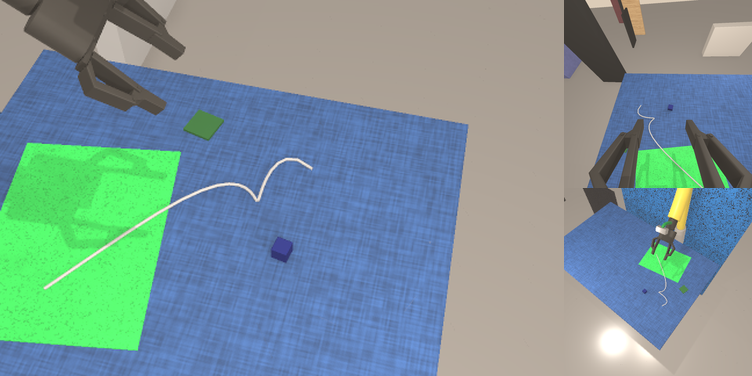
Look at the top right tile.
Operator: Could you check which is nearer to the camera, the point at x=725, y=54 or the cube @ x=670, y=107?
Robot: cube @ x=670, y=107
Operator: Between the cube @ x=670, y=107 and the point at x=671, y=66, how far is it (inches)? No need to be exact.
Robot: 60
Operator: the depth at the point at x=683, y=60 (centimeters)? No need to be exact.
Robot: 184
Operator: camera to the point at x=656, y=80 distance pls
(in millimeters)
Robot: 528
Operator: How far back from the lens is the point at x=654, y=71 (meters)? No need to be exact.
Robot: 1.76
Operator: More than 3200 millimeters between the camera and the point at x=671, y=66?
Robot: no
